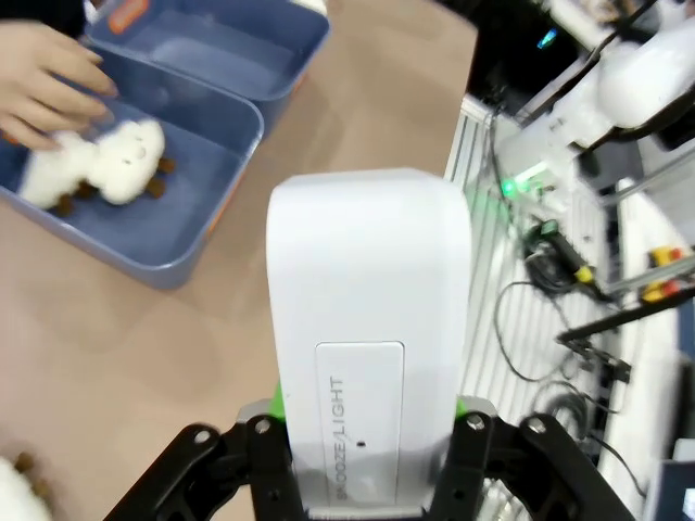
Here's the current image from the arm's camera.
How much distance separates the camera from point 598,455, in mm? Close to 639 millimeters.
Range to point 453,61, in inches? It's about 26.1 inches away.
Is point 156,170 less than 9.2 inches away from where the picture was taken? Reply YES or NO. NO.
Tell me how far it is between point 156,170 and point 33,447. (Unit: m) About 0.334 meters apart.
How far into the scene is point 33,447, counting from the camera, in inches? Its depth is about 10.8 inches.
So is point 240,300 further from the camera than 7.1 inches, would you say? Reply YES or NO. YES.
